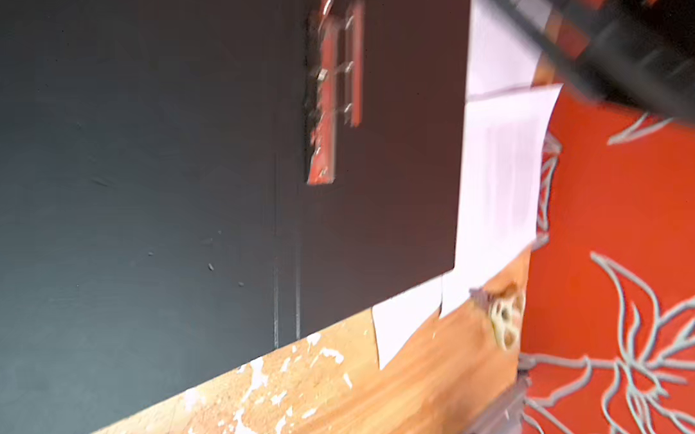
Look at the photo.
Question: Identify the one closer to the camera: the spot at pixel x=64, y=132 or the spot at pixel x=310, y=33.
Answer: spot at pixel x=64, y=132

Question: which of the spot at pixel x=35, y=375 and the spot at pixel x=506, y=197 does the camera see from farther away
Answer: spot at pixel x=506, y=197

Question: Estimate the camera's range to the spot at pixel x=232, y=180. In cm, please. Just the number.
Answer: 24.4

Question: Estimate the distance between the camera and the spot at pixel x=396, y=336. In cm, please. Just the number.
Answer: 41.5

Question: depth from camera for the spot at pixel x=264, y=136
In cm, please. Just the number.
Answer: 26.0

Question: What is the Euclidean distance between the spot at pixel x=396, y=336 and the spot at pixel x=506, y=197 in cm? Just the number.
Answer: 26.3

